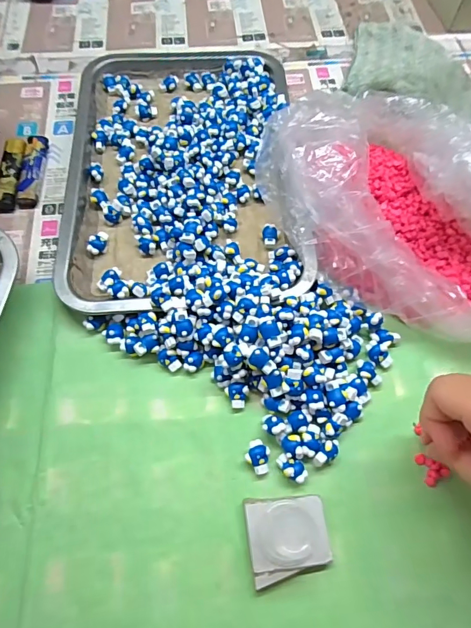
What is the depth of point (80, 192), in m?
0.375
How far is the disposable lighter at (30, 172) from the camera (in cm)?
39.9
